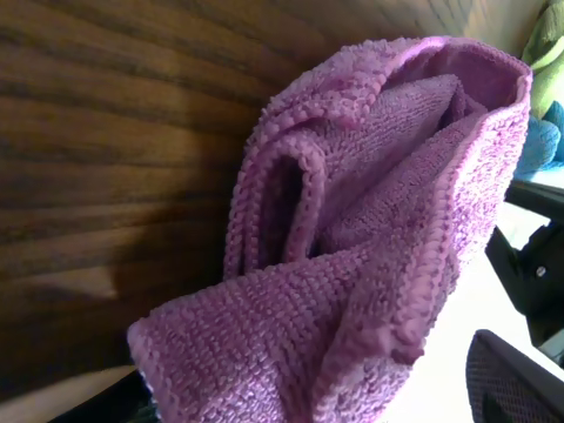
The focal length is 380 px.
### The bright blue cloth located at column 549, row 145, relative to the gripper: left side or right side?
right

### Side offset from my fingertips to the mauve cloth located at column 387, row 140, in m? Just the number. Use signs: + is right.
0.01

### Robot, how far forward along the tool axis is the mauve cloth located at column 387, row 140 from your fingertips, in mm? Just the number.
13

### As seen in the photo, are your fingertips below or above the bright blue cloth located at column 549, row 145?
below

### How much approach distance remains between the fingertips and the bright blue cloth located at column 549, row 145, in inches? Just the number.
12

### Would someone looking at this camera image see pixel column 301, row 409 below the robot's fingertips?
yes

